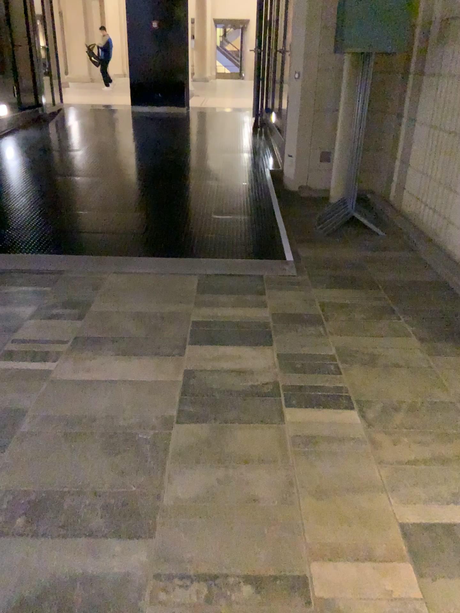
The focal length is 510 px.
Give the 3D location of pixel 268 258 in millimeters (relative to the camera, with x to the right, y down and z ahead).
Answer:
(293, -308, 3803)

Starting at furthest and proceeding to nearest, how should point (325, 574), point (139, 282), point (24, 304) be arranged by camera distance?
point (139, 282)
point (24, 304)
point (325, 574)

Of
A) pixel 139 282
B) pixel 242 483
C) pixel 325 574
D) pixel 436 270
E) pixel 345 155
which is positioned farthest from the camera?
pixel 345 155

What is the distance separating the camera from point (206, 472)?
5.96ft

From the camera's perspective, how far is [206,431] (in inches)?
79.8

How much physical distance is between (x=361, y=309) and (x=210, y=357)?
1.05 metres

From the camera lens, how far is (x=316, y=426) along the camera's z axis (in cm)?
206

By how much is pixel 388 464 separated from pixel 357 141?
3.56 meters

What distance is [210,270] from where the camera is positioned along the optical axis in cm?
356

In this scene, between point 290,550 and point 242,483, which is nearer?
point 290,550

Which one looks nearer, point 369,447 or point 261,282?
point 369,447

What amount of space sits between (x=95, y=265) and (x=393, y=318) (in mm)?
2027

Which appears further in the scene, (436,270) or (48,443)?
(436,270)

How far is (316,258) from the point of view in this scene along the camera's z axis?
12.7 feet

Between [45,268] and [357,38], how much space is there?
115 inches

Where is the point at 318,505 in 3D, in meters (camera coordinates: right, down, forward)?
(0.30, 0.68, 1.69)

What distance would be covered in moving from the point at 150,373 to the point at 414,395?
1.20 meters

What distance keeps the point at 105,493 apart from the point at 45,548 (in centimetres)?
25

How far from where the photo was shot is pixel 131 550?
59.8 inches

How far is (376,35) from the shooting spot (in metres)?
3.93

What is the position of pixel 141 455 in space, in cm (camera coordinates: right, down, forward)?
(-33, 58, 189)

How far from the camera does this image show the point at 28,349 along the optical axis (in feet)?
8.35

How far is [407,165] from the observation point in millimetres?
4793
